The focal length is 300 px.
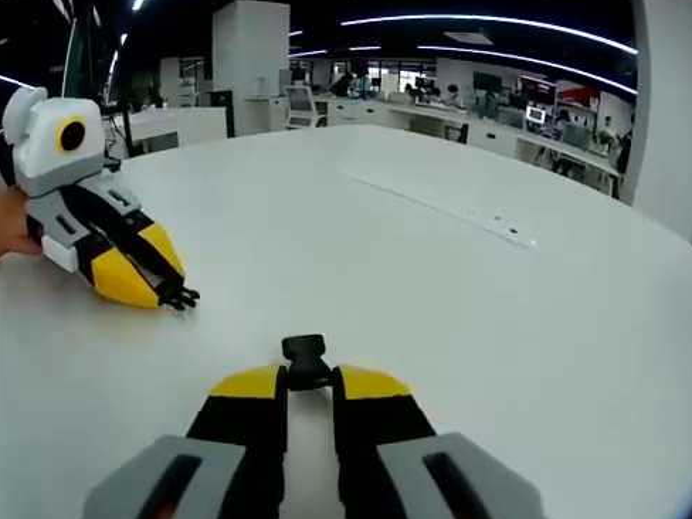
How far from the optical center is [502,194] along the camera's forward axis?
0.413 meters

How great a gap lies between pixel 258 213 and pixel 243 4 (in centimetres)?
499.7

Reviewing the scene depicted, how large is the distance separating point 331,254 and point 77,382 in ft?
0.669

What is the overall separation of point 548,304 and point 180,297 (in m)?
0.268

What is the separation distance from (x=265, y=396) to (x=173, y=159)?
57.9 centimetres

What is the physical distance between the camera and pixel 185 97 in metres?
4.530

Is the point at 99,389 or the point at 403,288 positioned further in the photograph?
the point at 403,288

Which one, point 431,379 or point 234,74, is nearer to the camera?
point 431,379

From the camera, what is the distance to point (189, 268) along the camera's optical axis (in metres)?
0.207

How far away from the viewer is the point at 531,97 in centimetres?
360.8

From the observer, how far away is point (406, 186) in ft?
1.309

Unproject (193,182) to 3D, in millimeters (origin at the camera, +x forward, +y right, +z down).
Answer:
(384, -220, -111)

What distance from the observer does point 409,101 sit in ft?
10.330

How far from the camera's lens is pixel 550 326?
0.575 feet

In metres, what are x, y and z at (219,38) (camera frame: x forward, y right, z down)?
(3.700, -2.042, -3.725)

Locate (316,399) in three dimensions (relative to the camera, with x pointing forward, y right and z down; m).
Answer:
(0.133, -0.012, 0.067)

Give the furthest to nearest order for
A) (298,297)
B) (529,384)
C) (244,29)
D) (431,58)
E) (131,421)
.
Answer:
1. (431,58)
2. (244,29)
3. (298,297)
4. (529,384)
5. (131,421)

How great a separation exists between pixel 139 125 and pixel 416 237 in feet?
6.754

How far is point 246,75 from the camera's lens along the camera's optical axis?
3.789 metres

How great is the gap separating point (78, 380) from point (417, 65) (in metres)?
6.105

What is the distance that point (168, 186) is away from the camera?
369mm

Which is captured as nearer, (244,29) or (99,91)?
(99,91)

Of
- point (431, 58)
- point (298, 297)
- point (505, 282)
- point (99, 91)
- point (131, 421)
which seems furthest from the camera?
point (431, 58)
